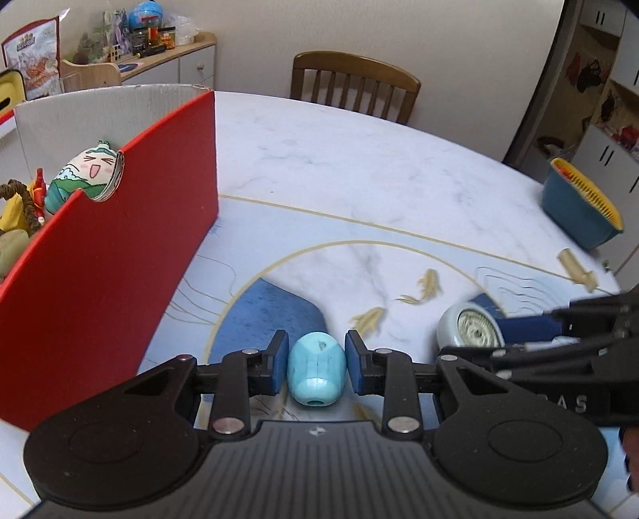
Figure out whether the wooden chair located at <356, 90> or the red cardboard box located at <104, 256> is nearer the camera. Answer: the red cardboard box
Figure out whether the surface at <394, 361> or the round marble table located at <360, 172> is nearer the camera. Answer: the surface at <394, 361>
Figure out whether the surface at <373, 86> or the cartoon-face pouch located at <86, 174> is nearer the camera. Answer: the cartoon-face pouch located at <86, 174>
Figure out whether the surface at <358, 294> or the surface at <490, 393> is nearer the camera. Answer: the surface at <490, 393>
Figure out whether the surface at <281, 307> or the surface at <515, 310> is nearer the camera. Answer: the surface at <281, 307>
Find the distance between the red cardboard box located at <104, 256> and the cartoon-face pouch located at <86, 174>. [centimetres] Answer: 12.7 cm
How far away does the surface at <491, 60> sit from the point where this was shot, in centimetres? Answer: 78.0 cm
